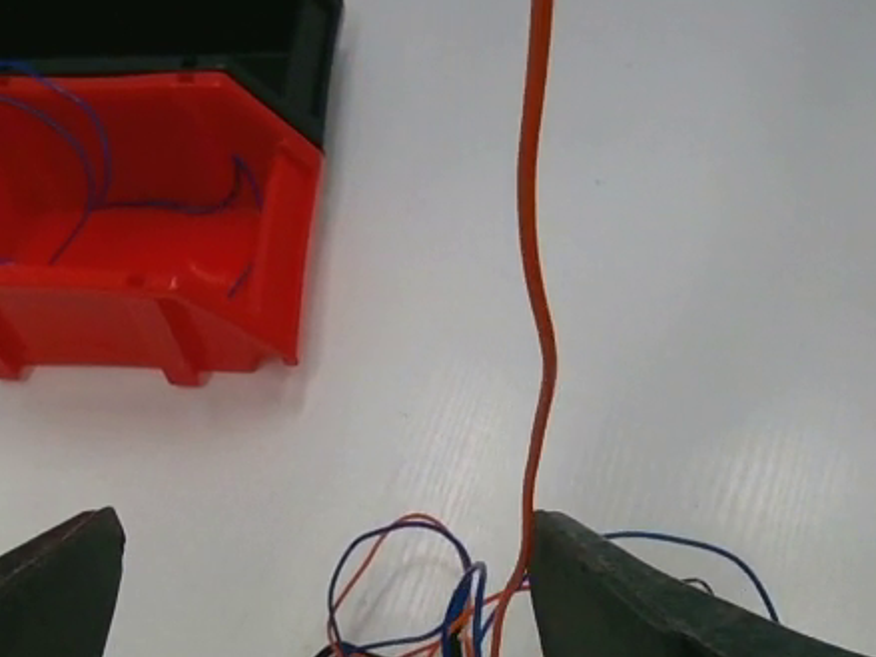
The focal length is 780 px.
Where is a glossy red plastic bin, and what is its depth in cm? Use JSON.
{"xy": [30, 270], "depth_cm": 30.4}
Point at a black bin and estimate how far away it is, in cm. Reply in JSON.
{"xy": [252, 14], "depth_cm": 44.2}
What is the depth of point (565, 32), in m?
0.453
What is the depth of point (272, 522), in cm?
33.2
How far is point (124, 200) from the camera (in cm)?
41.0
